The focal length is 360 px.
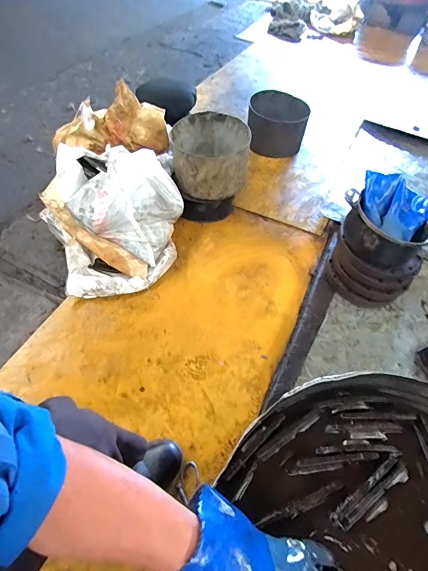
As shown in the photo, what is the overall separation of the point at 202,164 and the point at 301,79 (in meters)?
1.522

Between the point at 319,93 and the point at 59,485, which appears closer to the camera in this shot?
the point at 59,485

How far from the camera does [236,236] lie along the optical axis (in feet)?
4.435

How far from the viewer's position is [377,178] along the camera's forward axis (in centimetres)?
102.6

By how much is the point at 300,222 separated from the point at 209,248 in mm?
387

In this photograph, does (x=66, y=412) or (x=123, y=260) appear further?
(x=123, y=260)

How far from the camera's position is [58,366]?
0.985 meters

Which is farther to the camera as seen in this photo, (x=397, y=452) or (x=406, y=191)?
(x=406, y=191)

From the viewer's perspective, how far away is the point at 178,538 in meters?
0.355

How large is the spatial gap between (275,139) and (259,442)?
145.0 cm

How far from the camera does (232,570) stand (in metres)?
0.366

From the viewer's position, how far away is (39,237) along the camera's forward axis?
4.134 ft

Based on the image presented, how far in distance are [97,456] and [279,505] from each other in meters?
0.294

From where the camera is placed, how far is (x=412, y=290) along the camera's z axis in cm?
120.9

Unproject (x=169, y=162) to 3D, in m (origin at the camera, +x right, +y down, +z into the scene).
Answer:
(-0.169, -0.468, 1.366)

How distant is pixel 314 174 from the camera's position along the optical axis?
5.263ft

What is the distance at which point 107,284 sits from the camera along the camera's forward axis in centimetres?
112.5

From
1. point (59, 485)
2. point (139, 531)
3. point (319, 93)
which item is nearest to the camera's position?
point (59, 485)

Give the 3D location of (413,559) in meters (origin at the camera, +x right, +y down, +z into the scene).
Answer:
(0.267, 0.367, 0.479)

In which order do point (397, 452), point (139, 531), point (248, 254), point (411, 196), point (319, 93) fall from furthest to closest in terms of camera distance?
1. point (319, 93)
2. point (248, 254)
3. point (411, 196)
4. point (397, 452)
5. point (139, 531)

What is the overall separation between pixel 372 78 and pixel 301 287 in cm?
182.3

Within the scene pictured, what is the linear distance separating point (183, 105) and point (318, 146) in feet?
2.225

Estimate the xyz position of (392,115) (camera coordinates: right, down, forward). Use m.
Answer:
(0.976, -0.928, 1.957)
